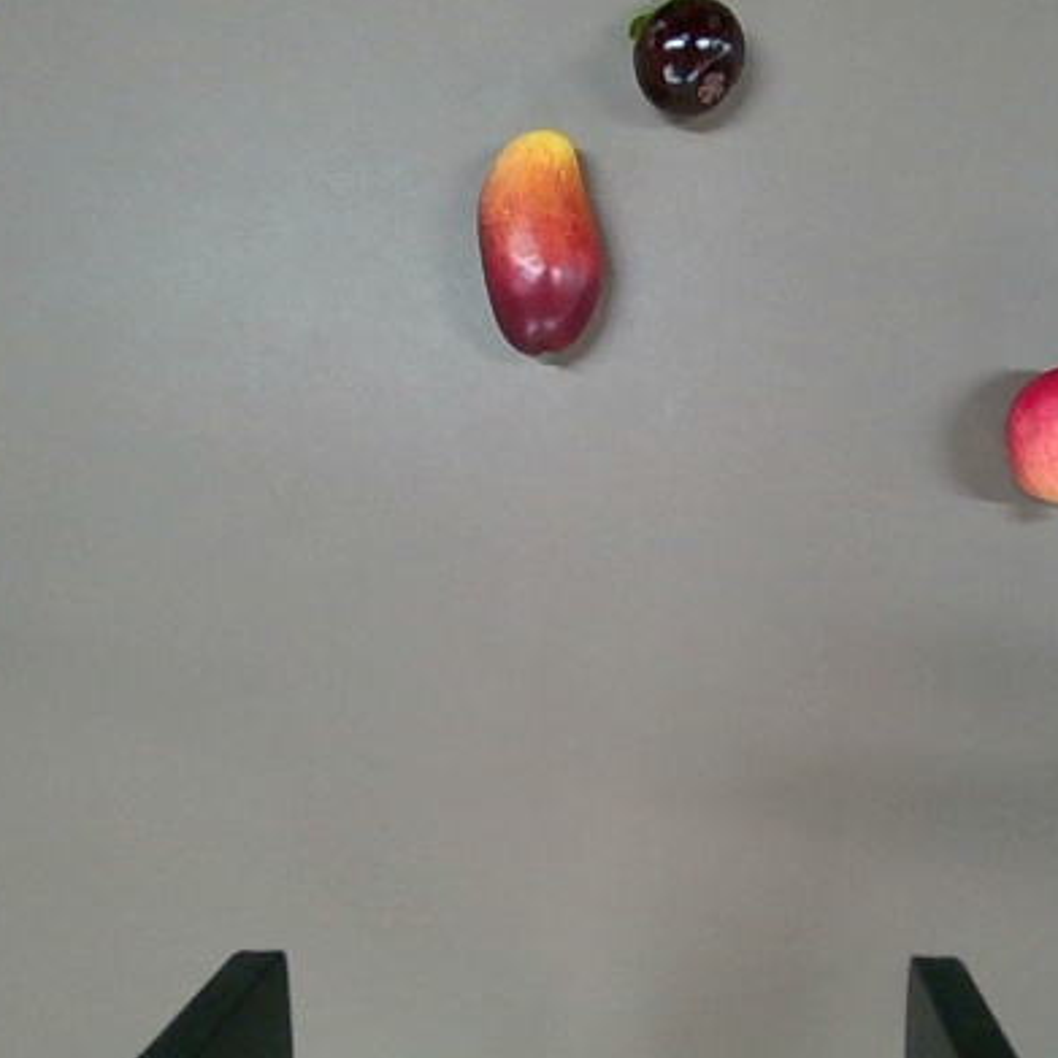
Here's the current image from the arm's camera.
With the mango as the fixed target, is the small dark fruit @ (685, 52) moved down or up in the image? Answer: down
Would the mango be too wide to fit between fingers spread 110 millimetres apart? Answer: no
